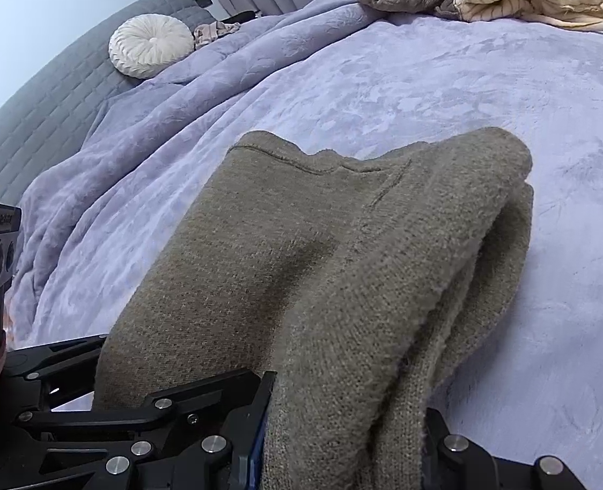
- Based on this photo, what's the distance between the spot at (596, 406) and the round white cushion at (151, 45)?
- 1.550 m
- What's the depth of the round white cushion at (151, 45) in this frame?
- 1.084 m
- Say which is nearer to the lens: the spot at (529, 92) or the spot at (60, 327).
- the spot at (529, 92)
